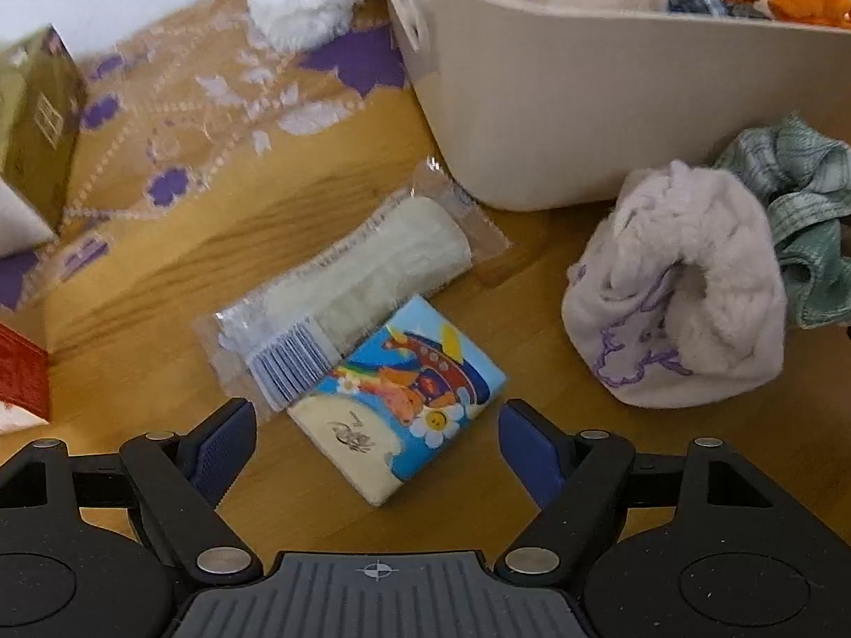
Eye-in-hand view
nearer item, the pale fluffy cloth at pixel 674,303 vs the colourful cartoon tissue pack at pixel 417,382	The pale fluffy cloth
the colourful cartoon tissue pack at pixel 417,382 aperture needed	6.5 centimetres
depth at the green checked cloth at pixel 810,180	12.9 centimetres
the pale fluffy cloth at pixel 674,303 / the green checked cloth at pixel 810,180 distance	6.8 centimetres
